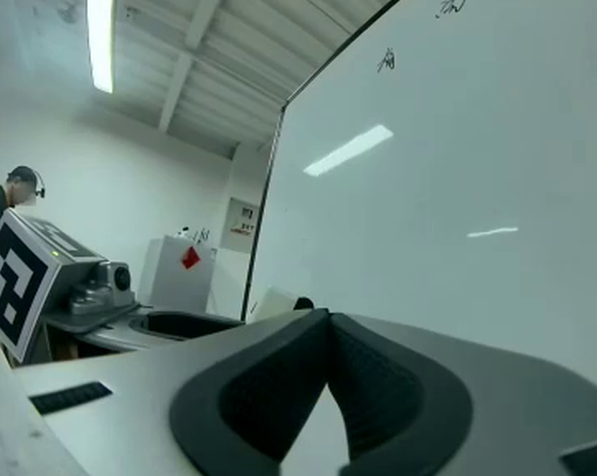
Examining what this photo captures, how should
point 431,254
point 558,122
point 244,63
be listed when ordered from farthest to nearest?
1. point 244,63
2. point 431,254
3. point 558,122

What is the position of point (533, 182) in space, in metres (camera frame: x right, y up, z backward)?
(0.159, 0.032, -0.123)

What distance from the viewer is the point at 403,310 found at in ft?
0.672

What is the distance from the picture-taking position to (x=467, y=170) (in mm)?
169

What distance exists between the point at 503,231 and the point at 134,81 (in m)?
2.937

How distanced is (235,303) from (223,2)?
2.705m

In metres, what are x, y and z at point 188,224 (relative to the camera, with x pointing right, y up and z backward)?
(-1.199, 0.119, -2.680)

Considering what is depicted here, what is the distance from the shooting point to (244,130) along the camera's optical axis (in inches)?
105.74

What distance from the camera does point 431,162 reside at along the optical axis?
202 mm

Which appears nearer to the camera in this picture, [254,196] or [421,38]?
[421,38]

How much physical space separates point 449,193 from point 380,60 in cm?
25.1

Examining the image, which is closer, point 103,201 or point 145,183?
point 103,201

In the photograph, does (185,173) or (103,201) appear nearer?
(103,201)

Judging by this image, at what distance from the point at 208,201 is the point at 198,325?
283.0 centimetres

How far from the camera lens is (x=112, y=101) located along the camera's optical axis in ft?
7.283

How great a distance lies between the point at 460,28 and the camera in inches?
6.92

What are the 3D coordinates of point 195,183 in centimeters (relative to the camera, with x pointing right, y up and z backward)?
(-118.8, 58.9, -274.9)

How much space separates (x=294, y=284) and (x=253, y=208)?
262.0 centimetres

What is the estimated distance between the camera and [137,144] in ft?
7.933

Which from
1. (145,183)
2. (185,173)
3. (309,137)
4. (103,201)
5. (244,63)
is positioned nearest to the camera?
(309,137)

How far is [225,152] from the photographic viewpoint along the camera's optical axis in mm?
2977

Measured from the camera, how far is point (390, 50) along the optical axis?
27.6 cm

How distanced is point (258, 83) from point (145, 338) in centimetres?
223.8
